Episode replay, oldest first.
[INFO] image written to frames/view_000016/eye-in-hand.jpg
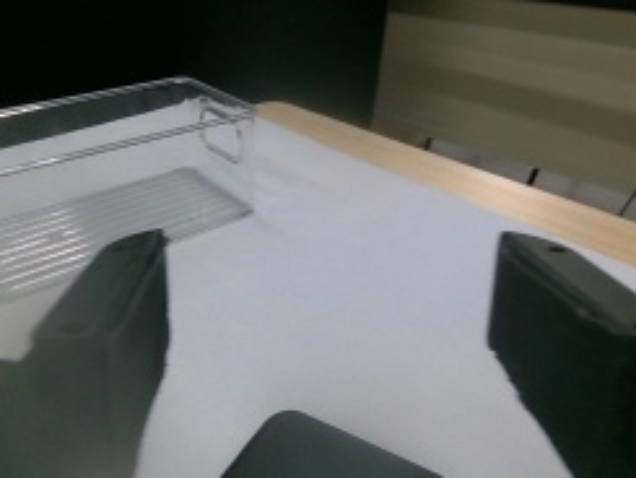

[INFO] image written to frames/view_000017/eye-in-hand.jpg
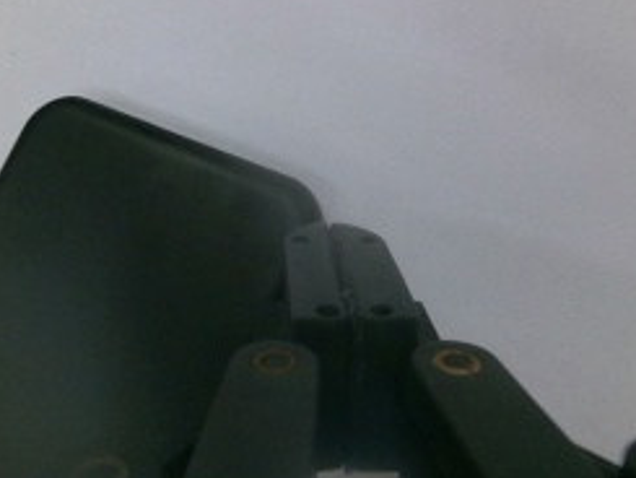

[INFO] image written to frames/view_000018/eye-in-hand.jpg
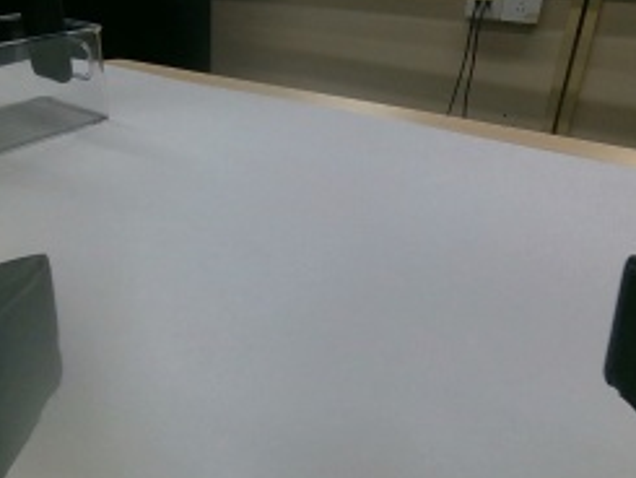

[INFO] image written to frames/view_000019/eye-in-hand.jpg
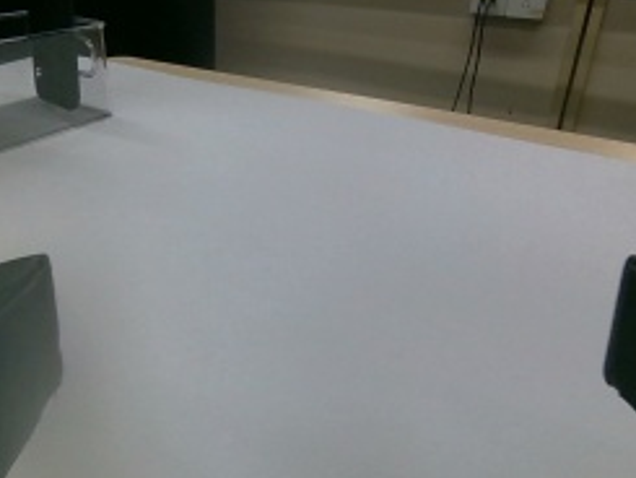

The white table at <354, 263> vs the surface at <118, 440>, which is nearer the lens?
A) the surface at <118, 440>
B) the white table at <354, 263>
A
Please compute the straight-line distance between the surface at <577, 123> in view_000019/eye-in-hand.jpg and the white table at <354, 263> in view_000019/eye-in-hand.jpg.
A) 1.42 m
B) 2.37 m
A
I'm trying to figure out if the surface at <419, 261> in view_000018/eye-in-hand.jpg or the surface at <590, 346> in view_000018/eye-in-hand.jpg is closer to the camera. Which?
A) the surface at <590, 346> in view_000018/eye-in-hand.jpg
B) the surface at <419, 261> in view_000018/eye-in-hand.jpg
A
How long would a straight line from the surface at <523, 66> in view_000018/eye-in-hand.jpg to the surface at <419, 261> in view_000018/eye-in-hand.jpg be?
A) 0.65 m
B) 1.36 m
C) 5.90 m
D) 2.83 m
B
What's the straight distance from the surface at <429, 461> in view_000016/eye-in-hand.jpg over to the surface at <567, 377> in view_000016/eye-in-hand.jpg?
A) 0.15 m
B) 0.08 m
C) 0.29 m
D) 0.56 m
A
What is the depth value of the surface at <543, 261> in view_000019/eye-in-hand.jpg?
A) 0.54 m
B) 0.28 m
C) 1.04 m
B
